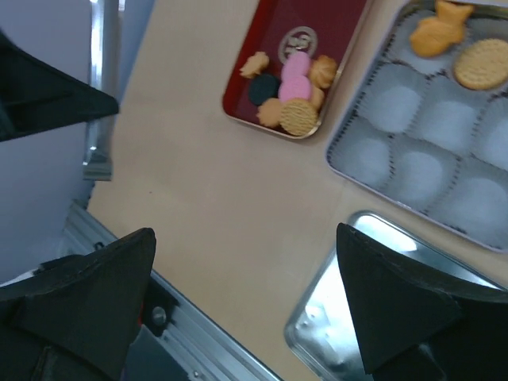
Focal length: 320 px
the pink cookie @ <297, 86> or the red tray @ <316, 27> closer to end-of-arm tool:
the pink cookie
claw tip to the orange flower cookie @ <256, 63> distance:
34.0 cm
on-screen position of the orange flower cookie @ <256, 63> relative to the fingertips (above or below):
above
